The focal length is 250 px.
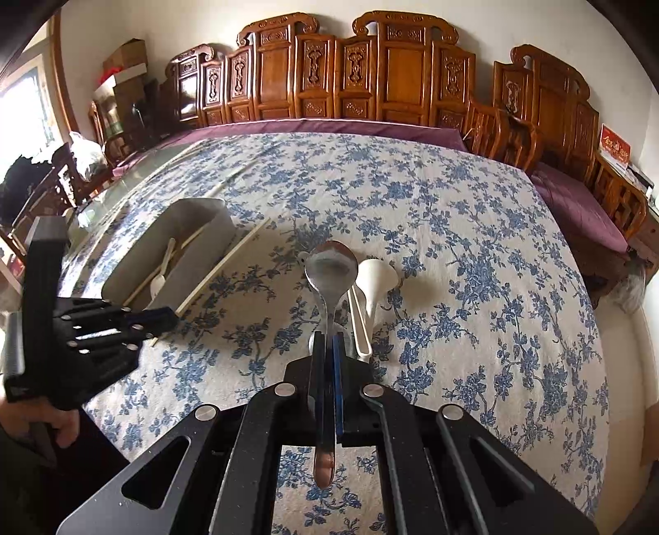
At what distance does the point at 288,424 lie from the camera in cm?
7.0

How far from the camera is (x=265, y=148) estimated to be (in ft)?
1.940

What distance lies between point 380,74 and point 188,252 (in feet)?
4.104

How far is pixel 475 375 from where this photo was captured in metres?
0.208

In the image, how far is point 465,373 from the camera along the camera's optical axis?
211 mm

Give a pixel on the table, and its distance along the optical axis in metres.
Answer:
(453, 231), 0.344 metres

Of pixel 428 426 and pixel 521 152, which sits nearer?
pixel 428 426

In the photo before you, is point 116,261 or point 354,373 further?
point 116,261

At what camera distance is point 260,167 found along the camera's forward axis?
515 mm

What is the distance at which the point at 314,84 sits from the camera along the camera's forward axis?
1.052 meters

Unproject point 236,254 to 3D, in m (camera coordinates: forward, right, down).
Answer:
(0.336, -0.127, -0.032)

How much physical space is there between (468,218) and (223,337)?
0.397m

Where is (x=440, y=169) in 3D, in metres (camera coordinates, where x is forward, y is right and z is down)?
(0.479, 0.244, -0.237)

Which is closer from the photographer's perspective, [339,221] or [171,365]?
[171,365]

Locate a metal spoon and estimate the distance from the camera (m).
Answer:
[330,272], 0.138 m

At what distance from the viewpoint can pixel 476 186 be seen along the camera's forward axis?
1.421 ft

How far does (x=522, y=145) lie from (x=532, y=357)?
0.808 metres

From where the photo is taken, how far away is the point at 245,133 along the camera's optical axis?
1086mm

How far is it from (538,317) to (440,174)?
351 mm
